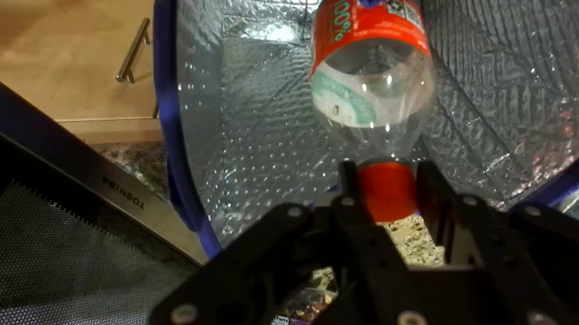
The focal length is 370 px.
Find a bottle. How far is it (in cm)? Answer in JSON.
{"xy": [373, 76], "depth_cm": 16.3}
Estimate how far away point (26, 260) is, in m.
0.26
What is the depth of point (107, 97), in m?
0.49
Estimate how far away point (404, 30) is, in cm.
16.4
